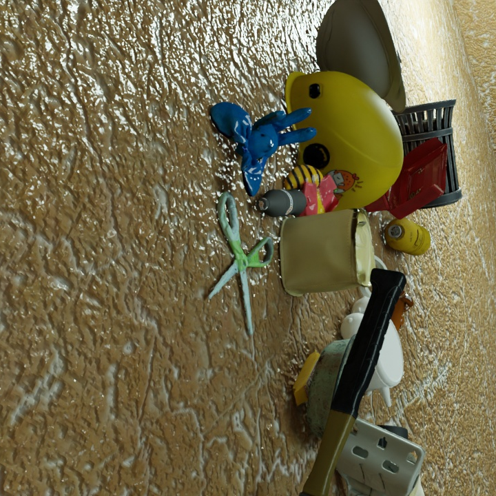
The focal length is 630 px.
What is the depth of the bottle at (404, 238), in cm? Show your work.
Opposite edges: (383, 235), (430, 235)
True span ≈ 9.9 cm
Span in pixels = 430 - 383 = 47 px
Distance from the camera = focal length * true span / span in pixels = 630 * 9.9 / 47 = 132.7 cm
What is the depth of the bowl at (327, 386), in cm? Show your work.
Opposite edges: (350, 337), (318, 437)
True span ≈ 14.3 cm
Span in pixels = sqrt((350 - 318)^2 + (437 - 337)^2) = 105 px
Distance from the camera = focal length * true span / span in pixels = 630 * 14.3 / 105 = 85.8 cm
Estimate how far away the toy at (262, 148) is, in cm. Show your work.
Opposite edges: (216, 128), (316, 128)
True span ≈ 12.4 cm
Span in pixels = 316 - 216 = 100 px
Distance from the camera = focal length * true span / span in pixels = 630 * 12.4 / 100 = 78.1 cm
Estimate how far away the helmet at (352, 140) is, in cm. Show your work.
Opposite edges: (344, 72), (344, 209)
True span ≈ 21.6 cm
Span in pixels = 209 - 72 = 137 px
Distance from the camera = focal length * true span / span in pixels = 630 * 21.6 / 137 = 99.3 cm
